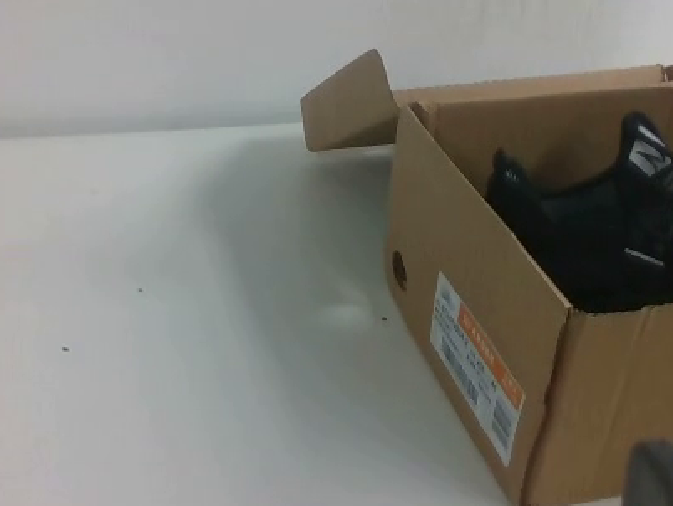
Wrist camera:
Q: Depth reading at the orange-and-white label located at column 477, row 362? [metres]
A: 0.516
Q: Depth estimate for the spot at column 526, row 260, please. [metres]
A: 0.460
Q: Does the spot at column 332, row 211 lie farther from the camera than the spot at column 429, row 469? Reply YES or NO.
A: YES
